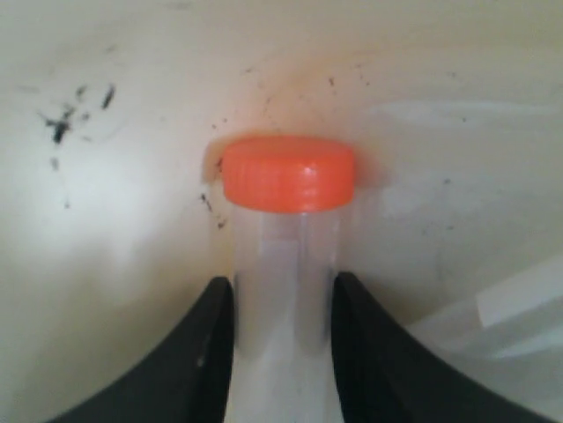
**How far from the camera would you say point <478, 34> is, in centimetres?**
8.8 centimetres

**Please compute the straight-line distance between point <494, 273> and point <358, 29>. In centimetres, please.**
6.4 centimetres

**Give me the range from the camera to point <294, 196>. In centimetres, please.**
9.0 centimetres

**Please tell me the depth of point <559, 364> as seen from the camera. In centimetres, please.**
10.2 centimetres

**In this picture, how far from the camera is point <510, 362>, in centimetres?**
10.7 centimetres

